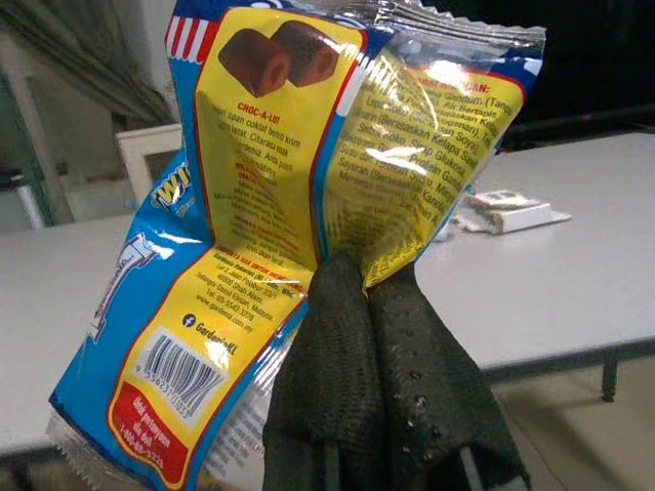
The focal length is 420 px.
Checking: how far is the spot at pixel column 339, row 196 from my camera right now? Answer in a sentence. The estimated depth of the spot at pixel column 339, row 196 from the camera is 9.0 cm.
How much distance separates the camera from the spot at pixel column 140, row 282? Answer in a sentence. Along the camera's viewing axis, the spot at pixel column 140, row 282 is 12.2 cm out.
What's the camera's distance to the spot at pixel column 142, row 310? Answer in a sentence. In camera coordinates, the spot at pixel column 142, row 310 has a depth of 11.9 cm.
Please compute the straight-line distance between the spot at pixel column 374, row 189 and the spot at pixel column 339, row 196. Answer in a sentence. The distance separating the spot at pixel column 374, row 189 and the spot at pixel column 339, row 196 is roughly 0.8 cm.
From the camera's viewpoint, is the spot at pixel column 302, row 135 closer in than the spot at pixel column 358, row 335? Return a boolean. False
